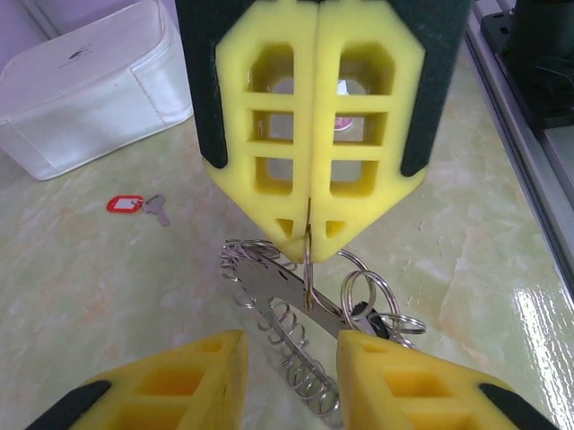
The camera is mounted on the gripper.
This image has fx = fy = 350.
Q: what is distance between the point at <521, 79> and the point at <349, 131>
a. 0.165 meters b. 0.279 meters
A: a.
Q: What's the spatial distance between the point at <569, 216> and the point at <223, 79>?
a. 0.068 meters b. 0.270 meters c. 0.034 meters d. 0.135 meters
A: b.
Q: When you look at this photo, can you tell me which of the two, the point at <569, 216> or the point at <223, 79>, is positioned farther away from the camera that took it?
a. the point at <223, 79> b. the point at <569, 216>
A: b.
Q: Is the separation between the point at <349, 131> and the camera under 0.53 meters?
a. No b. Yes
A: b.
